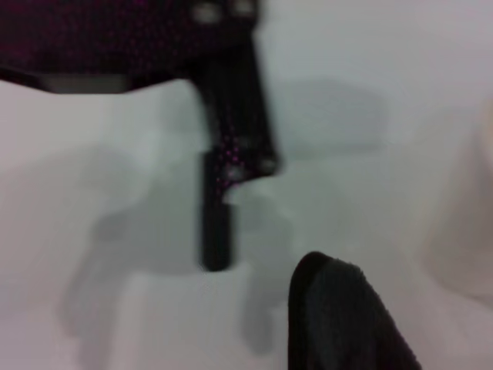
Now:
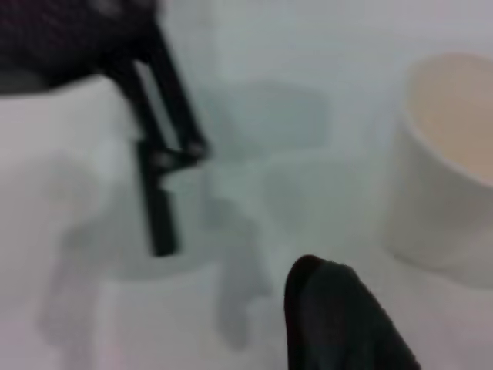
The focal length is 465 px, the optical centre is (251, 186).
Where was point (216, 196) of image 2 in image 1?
[254, 195]
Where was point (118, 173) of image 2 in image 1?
[156, 164]
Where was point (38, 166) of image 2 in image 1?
[77, 151]
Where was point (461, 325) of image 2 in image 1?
out of view
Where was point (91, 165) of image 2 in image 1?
[130, 153]
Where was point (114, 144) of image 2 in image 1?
[153, 133]
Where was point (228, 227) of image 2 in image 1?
[266, 228]
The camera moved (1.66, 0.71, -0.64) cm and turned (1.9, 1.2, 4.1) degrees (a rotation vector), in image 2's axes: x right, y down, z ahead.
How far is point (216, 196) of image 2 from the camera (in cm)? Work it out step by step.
Same point in image 1: (254, 195)
Lens distortion: small
Corrected for the turn = (254, 195) rotated by (-1.9, -1.2, -4.1) degrees = (245, 211)
Disparity in x = 245 − 216 = 29 px
Pixels from centre = 245 − 251 = -6 px
Depth = (focal length × move right − pixels from centre × move ahead) / disparity = (465 × 1.66 − (-6) × (-0.64)) / 29 = (771.9 − 3.84) / 29 = 768.06 / 29 = 26.5 cm
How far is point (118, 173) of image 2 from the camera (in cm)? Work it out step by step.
Same point in image 1: (156, 164)
Lens distortion: small
Corrected for the turn = (156, 164) rotated by (-1.9, -1.2, -4.1) degrees = (145, 187)
Disparity in x = 145 − 118 = 27 px
Pixels from centre = 145 − 251 = -106 px
Depth = (focal length × move right − pixels from centre × move ahead) / disparity = (465 × 1.66 − (-106) × (-0.64)) / 27 = (771.9 − 67.84) / 27 = 704.06 / 27 = 26.1 cm
